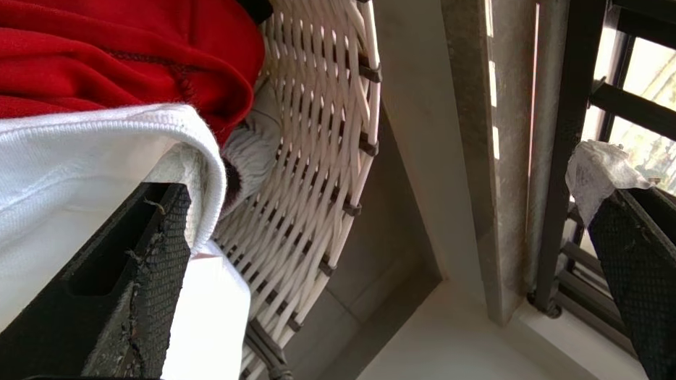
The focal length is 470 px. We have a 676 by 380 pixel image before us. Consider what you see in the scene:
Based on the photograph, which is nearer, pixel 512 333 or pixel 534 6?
pixel 534 6

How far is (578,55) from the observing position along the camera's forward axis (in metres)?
0.420

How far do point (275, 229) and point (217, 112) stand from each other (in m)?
0.097

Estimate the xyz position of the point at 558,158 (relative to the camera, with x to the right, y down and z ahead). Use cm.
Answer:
(28.3, -4.0, 58.8)

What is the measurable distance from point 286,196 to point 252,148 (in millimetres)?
41

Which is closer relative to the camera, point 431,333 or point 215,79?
point 215,79

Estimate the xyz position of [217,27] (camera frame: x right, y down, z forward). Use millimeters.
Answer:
(-49, -66, 188)

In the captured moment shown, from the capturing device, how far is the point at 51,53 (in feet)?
0.449

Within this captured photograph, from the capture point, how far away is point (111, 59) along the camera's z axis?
153 millimetres

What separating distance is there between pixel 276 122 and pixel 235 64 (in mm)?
72

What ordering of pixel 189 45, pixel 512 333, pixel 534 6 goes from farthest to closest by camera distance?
pixel 512 333 > pixel 534 6 > pixel 189 45

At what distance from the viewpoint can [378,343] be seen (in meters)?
1.252

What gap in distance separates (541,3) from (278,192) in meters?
0.294

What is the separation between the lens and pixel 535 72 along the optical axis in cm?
45.7

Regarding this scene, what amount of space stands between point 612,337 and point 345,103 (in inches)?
41.22

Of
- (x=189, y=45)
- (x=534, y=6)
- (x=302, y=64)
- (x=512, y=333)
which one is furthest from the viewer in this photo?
(x=512, y=333)

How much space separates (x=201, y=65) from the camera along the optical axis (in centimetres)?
18.2

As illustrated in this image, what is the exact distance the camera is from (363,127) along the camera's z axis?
22.8 cm

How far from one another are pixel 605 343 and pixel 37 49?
46.40 inches

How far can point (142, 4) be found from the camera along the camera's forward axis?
0.165m

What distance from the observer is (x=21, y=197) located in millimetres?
110

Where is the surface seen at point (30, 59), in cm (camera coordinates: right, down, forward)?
(-8.6, -3.6, 13.1)

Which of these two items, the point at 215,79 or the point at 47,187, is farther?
the point at 215,79
